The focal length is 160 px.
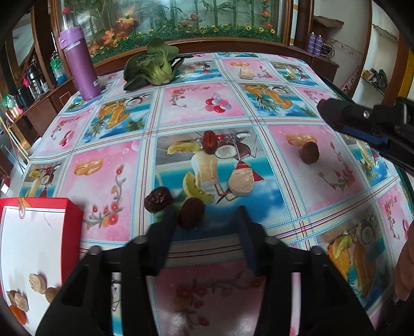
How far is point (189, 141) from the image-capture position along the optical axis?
0.607ft

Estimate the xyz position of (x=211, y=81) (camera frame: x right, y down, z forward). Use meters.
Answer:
(0.012, -0.185, 0.292)

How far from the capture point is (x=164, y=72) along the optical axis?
263 mm

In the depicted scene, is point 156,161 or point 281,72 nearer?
point 156,161

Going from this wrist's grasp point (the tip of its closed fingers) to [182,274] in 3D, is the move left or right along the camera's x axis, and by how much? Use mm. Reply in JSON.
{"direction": "left", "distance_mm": 18}

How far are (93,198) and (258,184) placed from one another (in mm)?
178

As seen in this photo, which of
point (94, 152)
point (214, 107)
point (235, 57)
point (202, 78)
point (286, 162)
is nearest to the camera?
point (286, 162)

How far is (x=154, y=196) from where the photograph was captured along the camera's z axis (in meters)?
0.127

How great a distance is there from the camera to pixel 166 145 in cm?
18.3

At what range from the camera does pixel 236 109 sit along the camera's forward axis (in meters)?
0.223

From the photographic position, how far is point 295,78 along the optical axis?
325 mm

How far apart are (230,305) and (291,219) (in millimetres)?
91

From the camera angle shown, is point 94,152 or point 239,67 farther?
point 239,67

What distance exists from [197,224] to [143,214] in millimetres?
50

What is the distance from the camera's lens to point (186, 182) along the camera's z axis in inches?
6.05

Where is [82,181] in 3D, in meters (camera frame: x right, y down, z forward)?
(-0.155, 0.014, 0.157)

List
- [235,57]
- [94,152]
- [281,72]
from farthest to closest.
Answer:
[235,57], [281,72], [94,152]

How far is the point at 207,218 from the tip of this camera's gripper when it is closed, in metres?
0.007

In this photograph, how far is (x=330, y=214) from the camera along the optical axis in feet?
0.404

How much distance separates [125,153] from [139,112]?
0.093 m

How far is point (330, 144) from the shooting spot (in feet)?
0.591

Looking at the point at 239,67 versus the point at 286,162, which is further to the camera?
the point at 239,67

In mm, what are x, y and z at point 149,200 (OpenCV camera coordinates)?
(-47, 25, 126)

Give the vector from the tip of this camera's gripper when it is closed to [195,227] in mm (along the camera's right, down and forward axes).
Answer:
(-8, 13, -4)

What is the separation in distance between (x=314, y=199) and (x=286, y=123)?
0.398 ft

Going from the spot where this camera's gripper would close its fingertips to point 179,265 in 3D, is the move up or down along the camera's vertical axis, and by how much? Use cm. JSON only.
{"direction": "down", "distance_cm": 4.0}

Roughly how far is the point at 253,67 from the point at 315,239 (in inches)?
15.94
